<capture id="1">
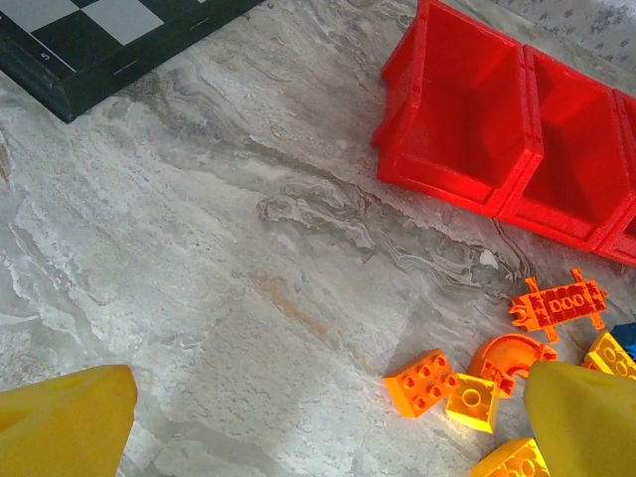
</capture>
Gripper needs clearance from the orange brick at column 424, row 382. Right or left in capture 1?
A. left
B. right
A.
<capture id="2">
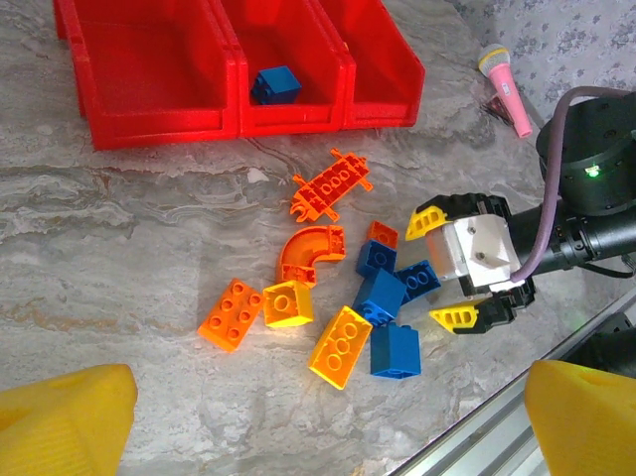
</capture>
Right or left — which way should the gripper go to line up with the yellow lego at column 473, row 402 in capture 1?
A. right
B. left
A.
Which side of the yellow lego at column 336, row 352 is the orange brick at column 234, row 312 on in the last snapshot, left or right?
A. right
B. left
B.
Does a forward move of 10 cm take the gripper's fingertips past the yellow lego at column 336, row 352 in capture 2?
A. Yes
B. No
B.
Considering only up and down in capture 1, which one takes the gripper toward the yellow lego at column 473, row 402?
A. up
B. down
B.
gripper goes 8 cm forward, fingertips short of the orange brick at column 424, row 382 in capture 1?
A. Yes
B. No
A.
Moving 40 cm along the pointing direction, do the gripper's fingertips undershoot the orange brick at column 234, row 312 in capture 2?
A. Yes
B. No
B.
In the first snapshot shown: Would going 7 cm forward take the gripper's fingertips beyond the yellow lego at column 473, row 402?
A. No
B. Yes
A.
